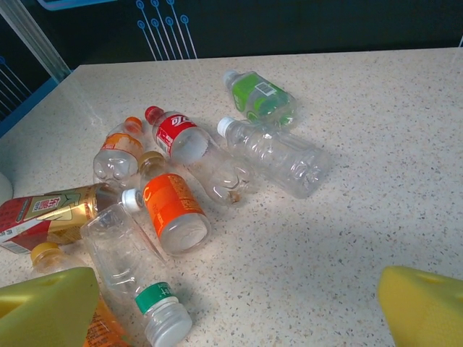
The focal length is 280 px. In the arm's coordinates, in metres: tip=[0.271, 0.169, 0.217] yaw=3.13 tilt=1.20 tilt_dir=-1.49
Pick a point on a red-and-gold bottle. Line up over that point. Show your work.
Red-and-gold bottle: pixel (47, 213)
Where the gripper would land: below the picture
Error right in the picture: about -0.263 m
Error up in the picture: about 0.156 m
Picture right, in the arm's axes = (cos(yaw), sin(yaw)) = (cos(3.13), sin(3.13)) = (-1.000, 0.012)
Picture up, in the arm's axes = (-sin(yaw), cos(yaw)) = (-0.012, -1.000)
Move = error right * picture right + error up * picture up = -0.263 * (-1.000, 0.012) + 0.156 * (-0.012, -1.000) = (0.261, -0.159) m
Goal = tip + move = (0.271, 0.169) + (0.261, -0.159) = (0.532, 0.010) m
Distance to move = sqrt(0.261^2 + (-0.159)^2) = 0.306 m
Already lined up (within 0.02 m)? 0.306 >= 0.02, so no
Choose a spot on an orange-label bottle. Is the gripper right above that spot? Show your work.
Orange-label bottle: pixel (173, 213)
Where the gripper would land: below the picture
Error right in the picture: about -0.098 m
Error up in the picture: about 0.134 m
Picture right, in the arm's axes = (cos(yaw), sin(yaw)) = (cos(3.13), sin(3.13)) = (-1.000, 0.012)
Picture up, in the arm's axes = (-sin(yaw), cos(yaw)) = (-0.012, -1.000)
Move = error right * picture right + error up * picture up = -0.098 * (-1.000, 0.012) + 0.134 * (-0.012, -1.000) = (0.096, -0.135) m
Goal = tip + move = (0.271, 0.169) + (0.096, -0.135) = (0.367, 0.034) m
Distance to move = sqrt(0.096^2 + (-0.135)^2) = 0.166 m
Lined up (within 0.02 m)? 0.166 >= 0.02, so no
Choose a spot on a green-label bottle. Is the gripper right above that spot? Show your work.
Green-label bottle: pixel (260, 97)
Where the gripper would land: below the picture
Error right in the picture: about 0.006 m
Error up in the picture: about 0.315 m
Picture right, in the arm's axes = (cos(yaw), sin(yaw)) = (cos(3.13), sin(3.13)) = (-1.000, 0.012)
Picture up, in the arm's axes = (-sin(yaw), cos(yaw)) = (-0.012, -1.000)
Move = error right * picture right + error up * picture up = 0.006 * (-1.000, 0.012) + 0.315 * (-0.012, -1.000) = (-0.010, -0.315) m
Goal = tip + move = (0.271, 0.169) + (-0.010, -0.315) = (0.261, -0.146) m
Distance to move = sqrt((-0.010)^2 + (-0.315)^2) = 0.315 m
Lined up (within 0.02 m)? 0.315 >= 0.02, so no
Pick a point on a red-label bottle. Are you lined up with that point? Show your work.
Red-label bottle: pixel (181, 134)
Where the gripper would land: below the picture
Error right in the picture: about -0.104 m
Error up in the picture: about 0.261 m
Picture right, in the arm's axes = (cos(yaw), sin(yaw)) = (cos(3.13), sin(3.13)) = (-1.000, 0.012)
Picture up, in the arm's axes = (-sin(yaw), cos(yaw)) = (-0.012, -1.000)
Move = error right * picture right + error up * picture up = -0.104 * (-1.000, 0.012) + 0.261 * (-0.012, -1.000) = (0.101, -0.262) m
Goal = tip + move = (0.271, 0.169) + (0.101, -0.262) = (0.372, -0.093) m
Distance to move = sqrt(0.101^2 + (-0.262)^2) = 0.281 m
Lined up (within 0.02 m)? 0.281 >= 0.02, so no
